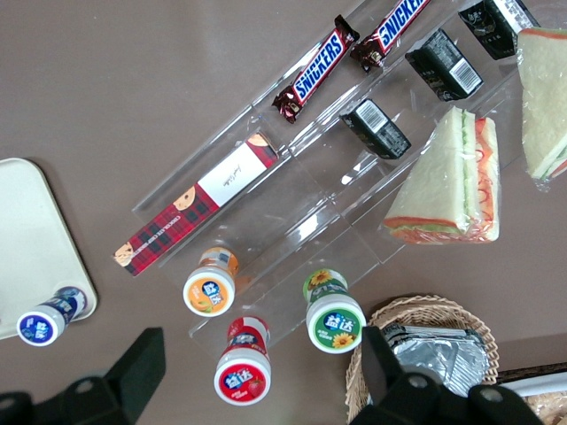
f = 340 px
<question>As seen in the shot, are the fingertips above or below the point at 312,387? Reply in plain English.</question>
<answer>In the shot, the fingertips are above the point at 312,387.</answer>
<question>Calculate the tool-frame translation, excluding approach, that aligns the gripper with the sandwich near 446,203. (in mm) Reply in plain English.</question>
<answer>To line the gripper up with the sandwich near 446,203 in its own frame, it should move 141mm right and 45mm up.</answer>
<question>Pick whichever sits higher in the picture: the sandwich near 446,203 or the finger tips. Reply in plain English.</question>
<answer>In the picture, the sandwich near 446,203 appears higher than the finger tips.</answer>
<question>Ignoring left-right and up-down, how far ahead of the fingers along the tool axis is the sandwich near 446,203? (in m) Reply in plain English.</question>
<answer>Moving straight along its axis, the tool tip reaches the level of the sandwich near 446,203 after 0.135m.</answer>
